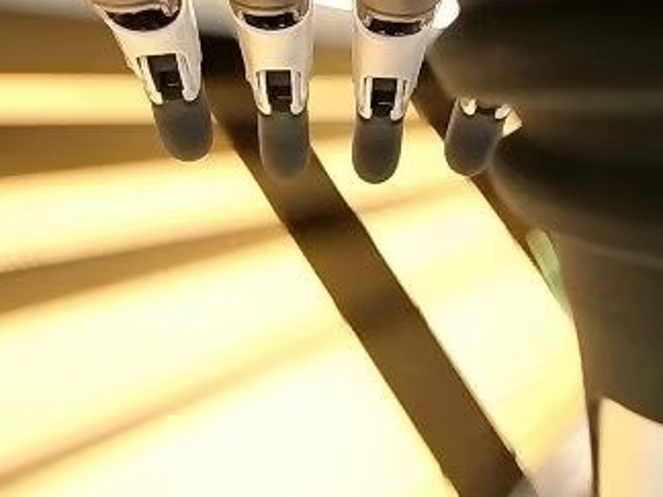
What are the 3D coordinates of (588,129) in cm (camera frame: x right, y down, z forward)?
(2.5, -1.2, 6.5)

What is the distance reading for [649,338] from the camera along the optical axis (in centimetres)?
7.5

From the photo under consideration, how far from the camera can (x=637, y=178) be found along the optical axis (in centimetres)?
6.4

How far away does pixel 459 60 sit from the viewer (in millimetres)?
71

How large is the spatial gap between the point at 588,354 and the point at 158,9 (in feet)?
0.307

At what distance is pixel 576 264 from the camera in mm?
79

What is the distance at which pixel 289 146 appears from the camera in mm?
191

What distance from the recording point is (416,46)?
15.0 cm

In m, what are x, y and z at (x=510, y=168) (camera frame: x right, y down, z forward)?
(0.020, -0.009, 0.075)

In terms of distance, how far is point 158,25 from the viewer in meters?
0.131

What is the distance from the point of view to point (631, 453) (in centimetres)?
8.5

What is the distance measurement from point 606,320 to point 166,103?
119 millimetres

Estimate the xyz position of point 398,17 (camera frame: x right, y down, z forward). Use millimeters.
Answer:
(14, -49, 142)

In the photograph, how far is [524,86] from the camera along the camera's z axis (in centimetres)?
6.6
